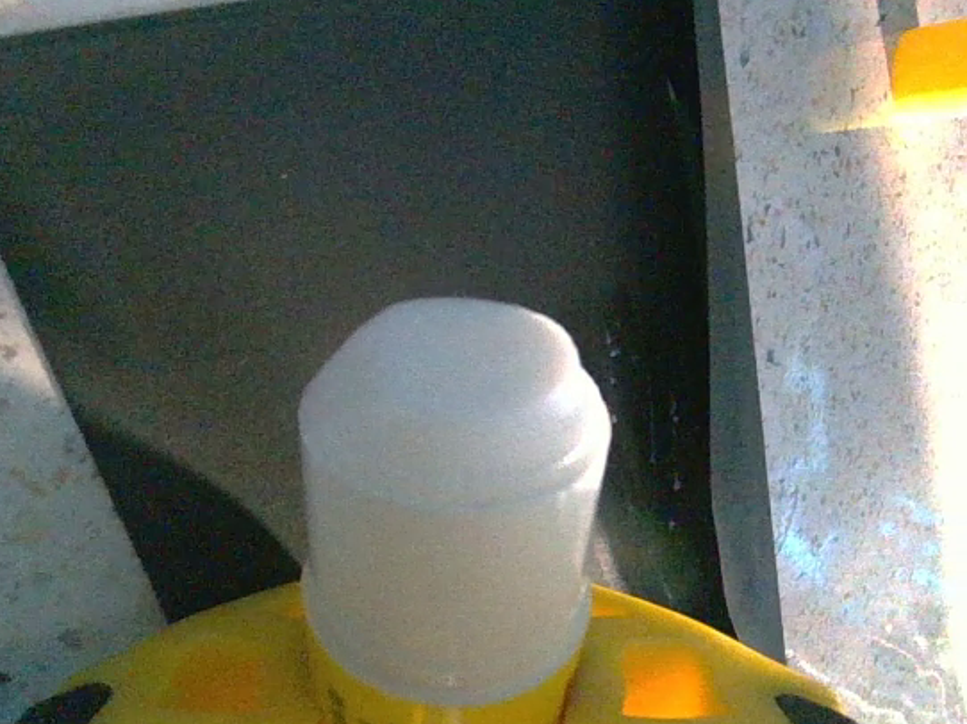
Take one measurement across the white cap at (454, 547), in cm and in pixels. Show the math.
True span ~ 3.0 cm
Opposite edges: (454, 298), (454, 703)
Span in the image = 703 - 298 = 405 px
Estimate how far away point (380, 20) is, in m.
0.089
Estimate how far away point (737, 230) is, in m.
0.149
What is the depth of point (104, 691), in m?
0.064
